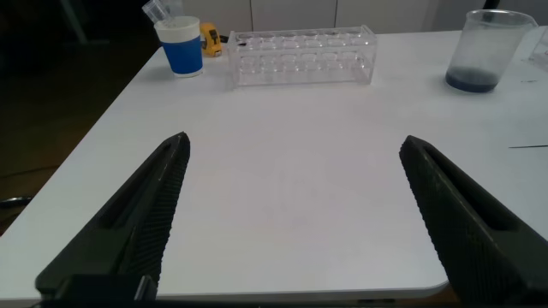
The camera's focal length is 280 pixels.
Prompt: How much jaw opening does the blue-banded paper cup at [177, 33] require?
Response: ~6 cm

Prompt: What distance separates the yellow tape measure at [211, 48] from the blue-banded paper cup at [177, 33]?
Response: ~12 cm

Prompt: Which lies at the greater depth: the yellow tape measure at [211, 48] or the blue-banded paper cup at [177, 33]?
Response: the yellow tape measure

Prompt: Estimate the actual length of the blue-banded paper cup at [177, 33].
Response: ~11 cm

